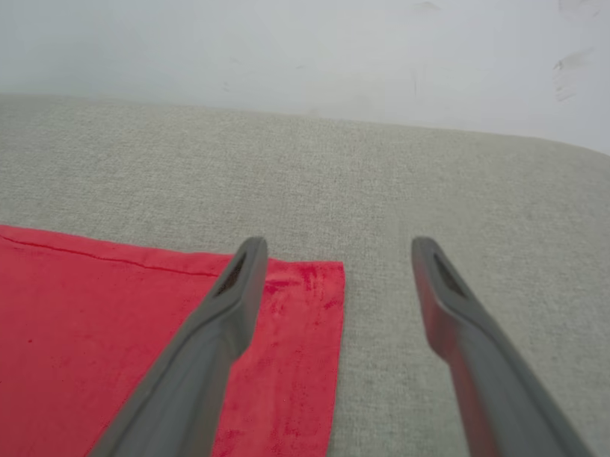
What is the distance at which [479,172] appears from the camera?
11.22 inches

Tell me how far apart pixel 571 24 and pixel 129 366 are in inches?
23.03

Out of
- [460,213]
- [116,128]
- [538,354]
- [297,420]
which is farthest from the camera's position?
[116,128]

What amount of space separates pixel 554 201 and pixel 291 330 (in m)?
0.22

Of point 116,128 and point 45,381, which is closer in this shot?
point 45,381

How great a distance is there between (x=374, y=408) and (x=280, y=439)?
41 mm

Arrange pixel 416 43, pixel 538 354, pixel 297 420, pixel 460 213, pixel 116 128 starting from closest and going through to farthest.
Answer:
1. pixel 297 420
2. pixel 538 354
3. pixel 460 213
4. pixel 116 128
5. pixel 416 43

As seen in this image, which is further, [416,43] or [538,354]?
[416,43]

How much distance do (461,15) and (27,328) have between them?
526 mm

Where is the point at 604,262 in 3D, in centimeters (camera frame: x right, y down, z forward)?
(19.4, 2.2, 21.8)

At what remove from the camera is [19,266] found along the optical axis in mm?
204

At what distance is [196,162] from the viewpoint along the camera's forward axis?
0.923ft

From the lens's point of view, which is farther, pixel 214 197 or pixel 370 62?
pixel 370 62

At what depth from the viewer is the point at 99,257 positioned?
208 mm

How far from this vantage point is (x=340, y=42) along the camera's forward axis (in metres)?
0.48

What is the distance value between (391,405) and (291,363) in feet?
0.16

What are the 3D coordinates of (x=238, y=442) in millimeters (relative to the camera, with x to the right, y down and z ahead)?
(-26, 84, 144)

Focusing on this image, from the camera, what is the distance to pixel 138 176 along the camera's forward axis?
0.870 ft

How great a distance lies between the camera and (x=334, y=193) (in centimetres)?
25.6

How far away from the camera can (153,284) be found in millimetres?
195

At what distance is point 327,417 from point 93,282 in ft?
0.45

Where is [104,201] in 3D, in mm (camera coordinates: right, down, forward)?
(-129, -17, 245)

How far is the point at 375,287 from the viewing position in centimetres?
19.8
